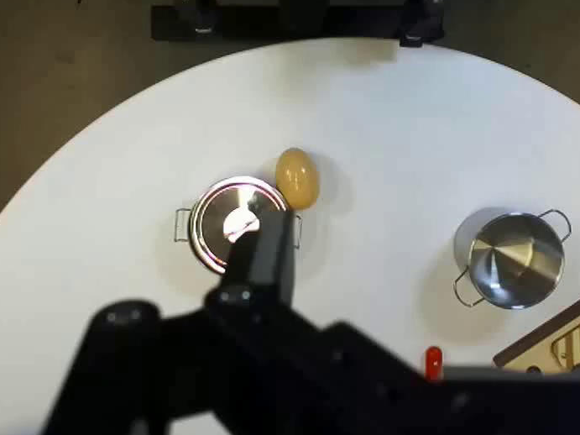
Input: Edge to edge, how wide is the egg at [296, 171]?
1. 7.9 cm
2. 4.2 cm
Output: 2.
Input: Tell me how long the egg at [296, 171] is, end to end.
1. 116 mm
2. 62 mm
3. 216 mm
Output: 2.
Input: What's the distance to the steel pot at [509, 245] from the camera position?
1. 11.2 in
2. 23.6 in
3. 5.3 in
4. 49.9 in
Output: 2.
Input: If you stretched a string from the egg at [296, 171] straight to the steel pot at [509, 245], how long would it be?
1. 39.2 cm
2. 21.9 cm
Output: 2.
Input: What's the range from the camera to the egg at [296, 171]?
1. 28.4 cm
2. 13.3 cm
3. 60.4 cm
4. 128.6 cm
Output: 3.
